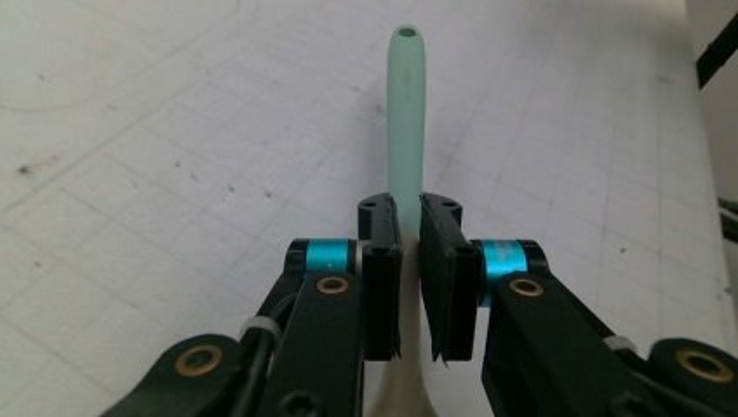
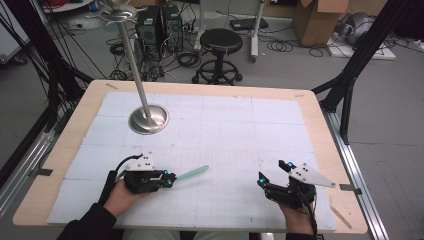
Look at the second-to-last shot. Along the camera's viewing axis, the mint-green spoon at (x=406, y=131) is 12.4 cm out.
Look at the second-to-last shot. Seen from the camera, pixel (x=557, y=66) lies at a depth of 23.7 cm.
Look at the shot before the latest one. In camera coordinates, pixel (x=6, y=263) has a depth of 12.0 cm.
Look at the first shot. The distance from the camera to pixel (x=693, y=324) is 13.9 cm.
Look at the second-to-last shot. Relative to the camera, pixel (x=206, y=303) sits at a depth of 12.0 cm.
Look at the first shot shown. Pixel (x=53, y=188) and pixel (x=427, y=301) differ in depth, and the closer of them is pixel (x=427, y=301).
